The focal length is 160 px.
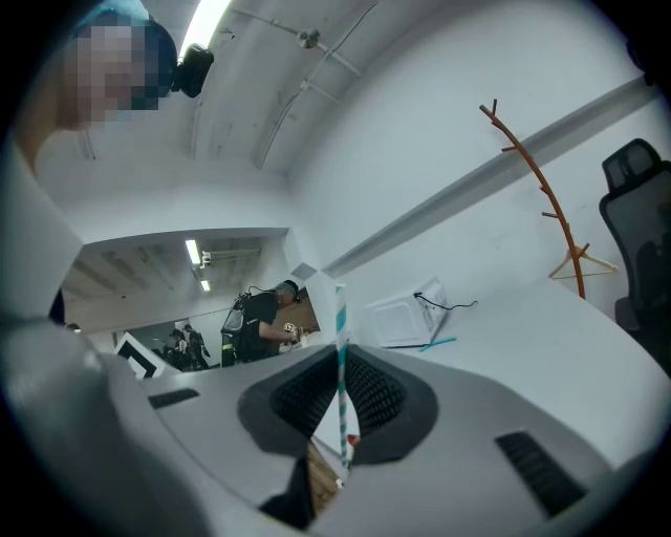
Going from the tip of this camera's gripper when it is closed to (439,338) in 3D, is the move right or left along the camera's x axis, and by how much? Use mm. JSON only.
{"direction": "right", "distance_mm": 470}

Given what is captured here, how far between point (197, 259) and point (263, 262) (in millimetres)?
1566

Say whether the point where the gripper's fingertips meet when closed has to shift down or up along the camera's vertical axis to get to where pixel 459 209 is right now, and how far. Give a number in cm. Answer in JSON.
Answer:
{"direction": "up", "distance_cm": 44.6}

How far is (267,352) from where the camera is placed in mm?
1174

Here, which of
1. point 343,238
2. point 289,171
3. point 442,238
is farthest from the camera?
point 289,171

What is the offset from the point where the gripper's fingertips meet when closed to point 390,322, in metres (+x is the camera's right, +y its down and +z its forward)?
(0.254, 0.221, 0.620)

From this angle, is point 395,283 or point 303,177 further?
point 303,177

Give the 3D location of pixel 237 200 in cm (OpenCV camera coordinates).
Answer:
(-122.1, -78.4, 161.7)

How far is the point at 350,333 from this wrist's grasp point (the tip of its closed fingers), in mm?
1707

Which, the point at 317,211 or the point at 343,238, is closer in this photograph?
the point at 343,238

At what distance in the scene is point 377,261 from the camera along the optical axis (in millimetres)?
1470

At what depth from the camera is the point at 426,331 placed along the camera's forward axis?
60.9 centimetres

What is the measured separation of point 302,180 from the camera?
1.936 meters

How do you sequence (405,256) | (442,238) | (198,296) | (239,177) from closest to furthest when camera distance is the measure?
(442,238)
(405,256)
(239,177)
(198,296)

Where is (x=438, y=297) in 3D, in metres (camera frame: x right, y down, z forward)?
(0.525, 0.164, 0.752)

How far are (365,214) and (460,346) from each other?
45.41 inches

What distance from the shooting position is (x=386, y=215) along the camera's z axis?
1176 millimetres

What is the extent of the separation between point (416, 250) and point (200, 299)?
6831 mm

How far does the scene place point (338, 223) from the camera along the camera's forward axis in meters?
1.570

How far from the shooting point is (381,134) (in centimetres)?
106.8

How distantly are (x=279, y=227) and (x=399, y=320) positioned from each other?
1.738 m

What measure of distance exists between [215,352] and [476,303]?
6.983m

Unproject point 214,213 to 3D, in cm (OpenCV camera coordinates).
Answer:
(-136.1, -57.6, 140.7)

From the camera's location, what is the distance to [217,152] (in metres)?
1.535

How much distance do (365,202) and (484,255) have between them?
99.2 centimetres

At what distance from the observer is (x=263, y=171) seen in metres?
1.987

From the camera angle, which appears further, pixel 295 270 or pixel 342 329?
pixel 295 270
